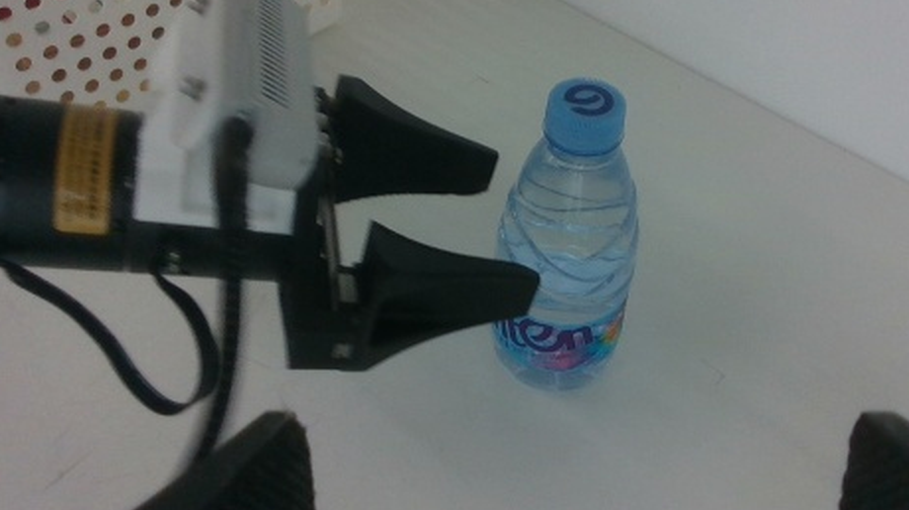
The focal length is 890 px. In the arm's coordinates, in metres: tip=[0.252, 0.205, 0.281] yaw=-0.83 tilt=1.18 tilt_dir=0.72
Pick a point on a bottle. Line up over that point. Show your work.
Bottle: pixel (572, 254)
Going straight down, the gripper lands: below the picture
Error right in the picture ≈ 0.016 m
Error up in the picture ≈ 0.194 m
Picture right, in the arm's axes = (cos(yaw), sin(yaw)) = (cos(-0.83), sin(-0.83)) = (0.675, -0.738)
Picture up, in the arm's axes = (-sin(yaw), cos(yaw)) = (0.738, 0.675)
Move = error right * picture right + error up * picture up = 0.016 * (0.675, -0.738) + 0.194 * (0.738, 0.675) = (0.154, 0.119) m
Goal = tip + move = (0.252, 0.205) + (0.154, 0.119) = (0.406, 0.324) m
Distance to move = sqrt(0.154^2 + 0.119^2) = 0.195 m
Lined up before moving (within 0.02 m)? 0.195 >= 0.02, so no
